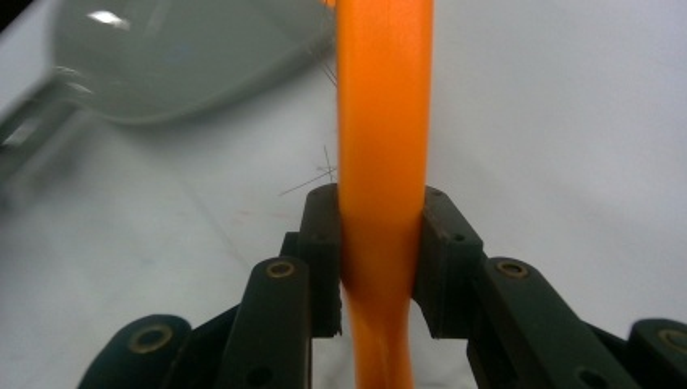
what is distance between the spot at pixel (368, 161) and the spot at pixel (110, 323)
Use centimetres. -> 18cm
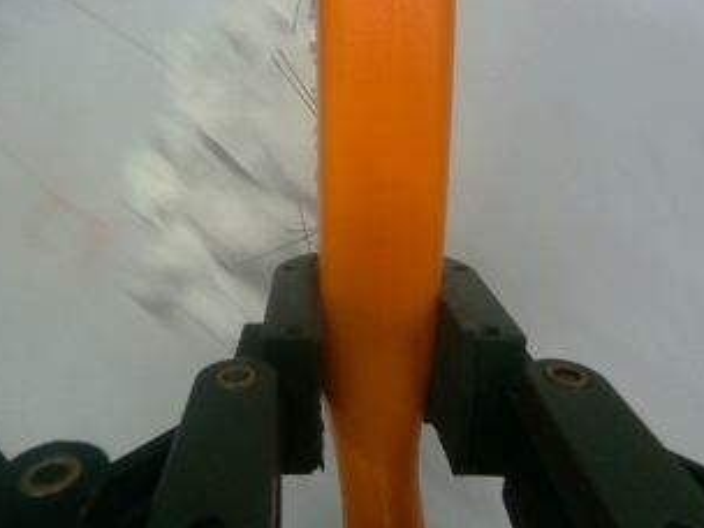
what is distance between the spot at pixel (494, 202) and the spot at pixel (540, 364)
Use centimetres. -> 14cm
